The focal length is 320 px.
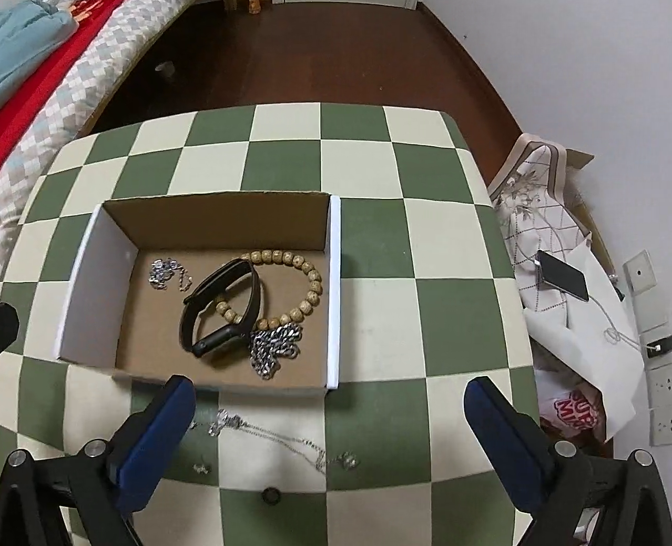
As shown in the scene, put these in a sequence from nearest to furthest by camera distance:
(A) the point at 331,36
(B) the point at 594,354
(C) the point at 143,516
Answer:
(C) the point at 143,516 → (B) the point at 594,354 → (A) the point at 331,36

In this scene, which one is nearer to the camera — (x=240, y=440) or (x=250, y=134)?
(x=240, y=440)

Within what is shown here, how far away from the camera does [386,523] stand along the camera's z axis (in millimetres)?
174

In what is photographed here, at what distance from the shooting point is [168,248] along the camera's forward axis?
249 millimetres

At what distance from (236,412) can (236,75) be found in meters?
1.291

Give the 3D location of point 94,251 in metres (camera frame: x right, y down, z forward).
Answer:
(-0.171, -0.017, 0.184)

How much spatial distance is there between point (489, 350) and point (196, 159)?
0.326 metres

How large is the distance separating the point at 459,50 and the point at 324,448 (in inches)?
67.12

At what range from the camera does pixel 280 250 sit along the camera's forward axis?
10.05 inches

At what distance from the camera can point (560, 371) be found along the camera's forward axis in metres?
0.513

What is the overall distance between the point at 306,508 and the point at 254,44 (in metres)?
1.643

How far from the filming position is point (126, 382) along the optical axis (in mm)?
203

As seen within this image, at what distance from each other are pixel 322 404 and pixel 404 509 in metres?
0.100

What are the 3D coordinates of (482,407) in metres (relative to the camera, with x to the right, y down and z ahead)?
(0.048, 0.043, 0.091)

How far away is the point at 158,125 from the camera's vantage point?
0.324 m

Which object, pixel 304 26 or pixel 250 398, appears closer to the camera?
pixel 250 398

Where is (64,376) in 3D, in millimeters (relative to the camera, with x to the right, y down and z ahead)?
(-234, 87, 196)

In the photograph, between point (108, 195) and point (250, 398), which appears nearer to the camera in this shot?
point (250, 398)

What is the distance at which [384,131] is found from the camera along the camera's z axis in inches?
12.97

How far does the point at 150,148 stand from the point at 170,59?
4.501 ft

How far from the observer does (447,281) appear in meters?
0.257

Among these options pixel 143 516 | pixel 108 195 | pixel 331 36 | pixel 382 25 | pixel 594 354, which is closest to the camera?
pixel 143 516

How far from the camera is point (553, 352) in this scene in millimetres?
467
